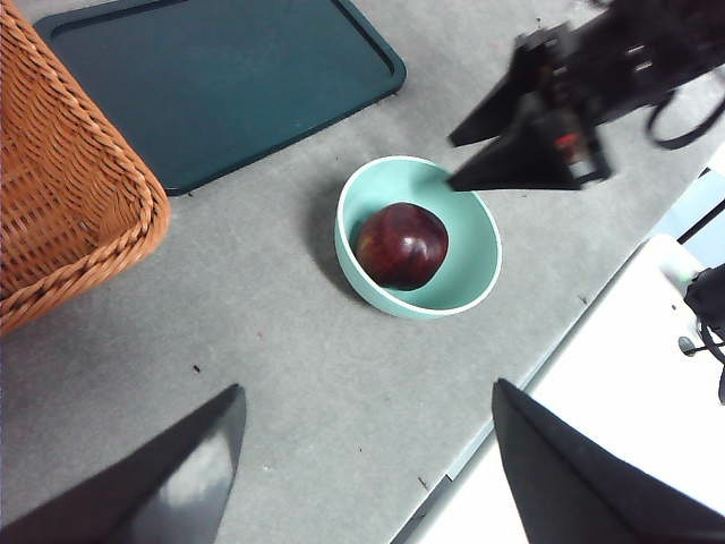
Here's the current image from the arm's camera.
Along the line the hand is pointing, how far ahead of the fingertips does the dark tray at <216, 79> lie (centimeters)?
Still 31.9 centimeters.
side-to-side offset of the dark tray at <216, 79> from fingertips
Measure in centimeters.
About 12.0 centimeters left, I think.
